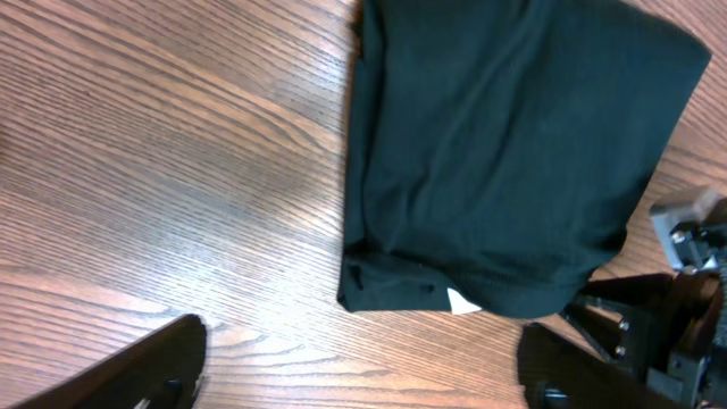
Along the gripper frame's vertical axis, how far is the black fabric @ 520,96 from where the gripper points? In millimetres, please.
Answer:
up by 30 mm
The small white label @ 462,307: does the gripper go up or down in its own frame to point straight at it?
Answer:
down
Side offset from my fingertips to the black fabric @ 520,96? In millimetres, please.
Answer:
right by 105 mm
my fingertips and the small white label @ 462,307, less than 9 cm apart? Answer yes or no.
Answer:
no
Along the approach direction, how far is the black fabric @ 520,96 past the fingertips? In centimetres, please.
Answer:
18.3 cm
